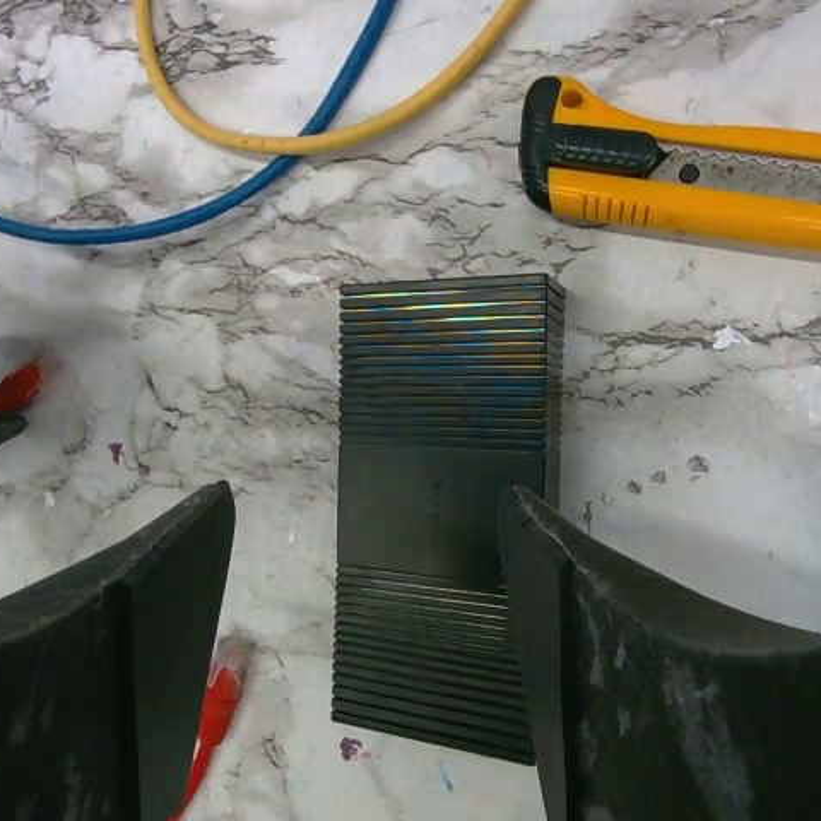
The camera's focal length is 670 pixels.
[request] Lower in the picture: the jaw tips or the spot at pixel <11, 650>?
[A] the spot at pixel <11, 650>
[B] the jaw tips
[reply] A
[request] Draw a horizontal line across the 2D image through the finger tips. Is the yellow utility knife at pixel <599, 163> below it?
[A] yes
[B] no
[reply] B
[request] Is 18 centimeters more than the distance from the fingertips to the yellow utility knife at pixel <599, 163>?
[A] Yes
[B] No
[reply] A
